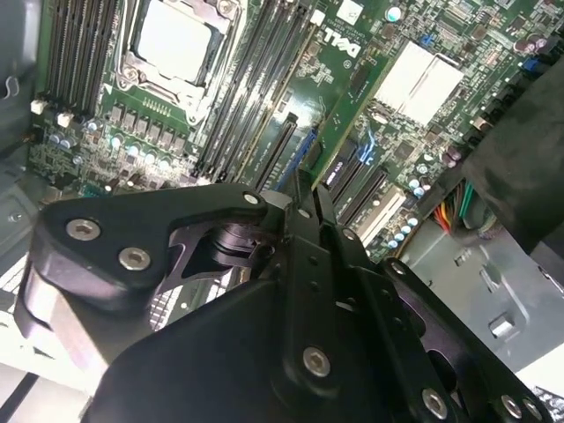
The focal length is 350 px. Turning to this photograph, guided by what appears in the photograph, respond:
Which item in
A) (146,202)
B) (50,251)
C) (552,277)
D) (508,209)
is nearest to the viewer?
(50,251)

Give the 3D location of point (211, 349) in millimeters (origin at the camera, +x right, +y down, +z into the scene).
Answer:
(-13, 27, 66)

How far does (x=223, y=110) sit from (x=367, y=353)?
219mm

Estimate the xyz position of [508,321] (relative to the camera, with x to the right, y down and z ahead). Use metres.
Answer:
(0.125, 0.062, 0.189)

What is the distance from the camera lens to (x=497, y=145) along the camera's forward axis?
21.7 cm

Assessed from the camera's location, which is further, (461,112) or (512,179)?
(461,112)

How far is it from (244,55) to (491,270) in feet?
0.698

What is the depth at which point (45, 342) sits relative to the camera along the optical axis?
0.263 feet

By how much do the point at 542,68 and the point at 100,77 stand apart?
30.3 centimetres

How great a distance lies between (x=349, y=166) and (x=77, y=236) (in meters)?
0.230

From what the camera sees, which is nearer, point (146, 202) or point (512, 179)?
point (146, 202)

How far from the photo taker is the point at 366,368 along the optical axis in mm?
77

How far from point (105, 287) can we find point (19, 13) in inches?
10.16

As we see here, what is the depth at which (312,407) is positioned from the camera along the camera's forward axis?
2.39 inches

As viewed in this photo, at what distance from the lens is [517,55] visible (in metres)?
0.226

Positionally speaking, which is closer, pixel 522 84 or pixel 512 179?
pixel 512 179

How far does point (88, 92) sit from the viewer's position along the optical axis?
26.1cm

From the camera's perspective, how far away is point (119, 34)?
0.784 feet

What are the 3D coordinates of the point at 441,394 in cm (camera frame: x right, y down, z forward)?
(3.3, 3.8, 7.0)

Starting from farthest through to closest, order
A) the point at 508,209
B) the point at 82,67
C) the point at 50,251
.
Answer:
the point at 82,67 > the point at 508,209 > the point at 50,251

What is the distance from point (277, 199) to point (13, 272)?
20.8 centimetres

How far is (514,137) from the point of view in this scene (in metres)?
0.207

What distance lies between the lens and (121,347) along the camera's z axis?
0.216 feet
